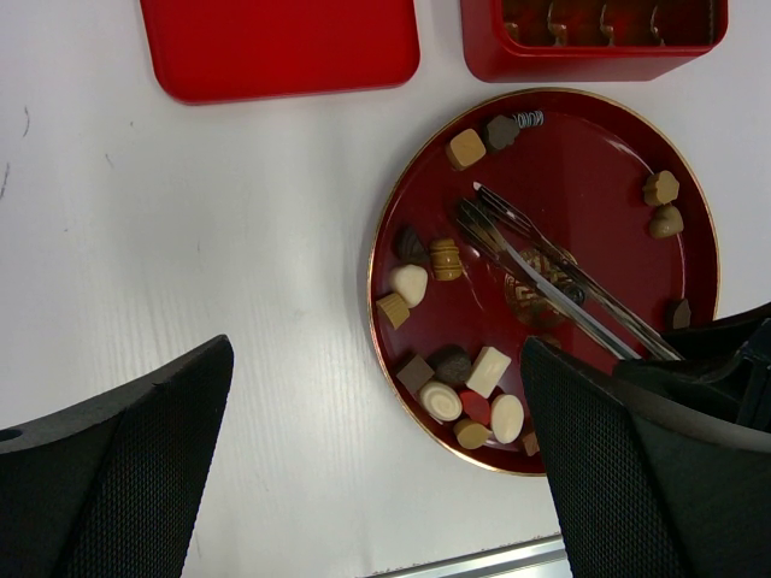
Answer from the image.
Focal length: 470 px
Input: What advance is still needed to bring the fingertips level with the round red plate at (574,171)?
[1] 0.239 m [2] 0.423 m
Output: [1] 0.239 m
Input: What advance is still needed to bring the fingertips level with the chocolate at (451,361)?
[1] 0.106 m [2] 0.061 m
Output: [1] 0.106 m
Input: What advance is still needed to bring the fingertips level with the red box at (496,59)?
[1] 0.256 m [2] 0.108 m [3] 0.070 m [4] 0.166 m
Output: [1] 0.256 m
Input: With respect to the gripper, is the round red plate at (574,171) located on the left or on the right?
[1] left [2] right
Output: [2] right
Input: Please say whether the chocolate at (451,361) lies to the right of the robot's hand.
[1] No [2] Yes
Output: [2] Yes
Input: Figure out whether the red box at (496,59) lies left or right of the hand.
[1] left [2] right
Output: [2] right
